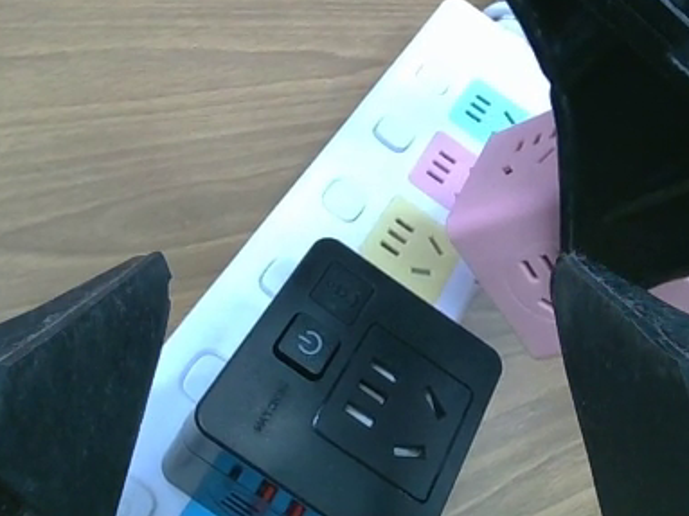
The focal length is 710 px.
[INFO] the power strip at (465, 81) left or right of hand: right
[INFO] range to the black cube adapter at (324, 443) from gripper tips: 4.1 cm
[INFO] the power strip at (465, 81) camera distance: 32.3 cm
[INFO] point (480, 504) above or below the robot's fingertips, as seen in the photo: below
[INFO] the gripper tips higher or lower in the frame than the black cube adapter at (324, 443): higher
